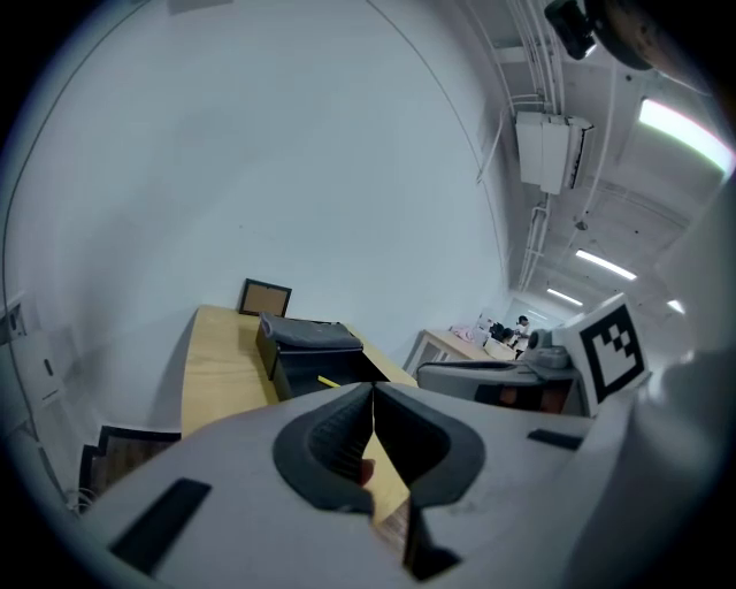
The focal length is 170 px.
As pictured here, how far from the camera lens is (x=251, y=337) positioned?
39.3 centimetres

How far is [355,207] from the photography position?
0.615 metres

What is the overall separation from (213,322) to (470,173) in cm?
168.5

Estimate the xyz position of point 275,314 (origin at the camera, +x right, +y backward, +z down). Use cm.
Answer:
(-32.6, -54.6, 6.6)

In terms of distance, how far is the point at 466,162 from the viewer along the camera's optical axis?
3.179 feet

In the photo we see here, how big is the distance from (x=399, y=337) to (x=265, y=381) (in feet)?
3.247

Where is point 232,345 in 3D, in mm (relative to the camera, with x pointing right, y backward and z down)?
(-317, -329, 116)

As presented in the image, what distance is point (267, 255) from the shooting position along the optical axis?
48.1 cm

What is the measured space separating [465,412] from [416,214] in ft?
3.065

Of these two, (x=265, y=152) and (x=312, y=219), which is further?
(x=312, y=219)

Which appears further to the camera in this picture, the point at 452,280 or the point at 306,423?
the point at 452,280

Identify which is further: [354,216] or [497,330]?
[497,330]

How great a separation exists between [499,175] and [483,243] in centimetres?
85.1

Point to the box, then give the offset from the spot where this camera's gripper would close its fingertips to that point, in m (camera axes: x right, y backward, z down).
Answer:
(305, 351), offset (-0.148, -0.237, 0.067)

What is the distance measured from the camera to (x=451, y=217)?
1.075 meters

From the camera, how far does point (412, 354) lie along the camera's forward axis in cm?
140.5

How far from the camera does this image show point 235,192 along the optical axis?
0.355 m

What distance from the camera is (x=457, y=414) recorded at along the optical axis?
6.4cm
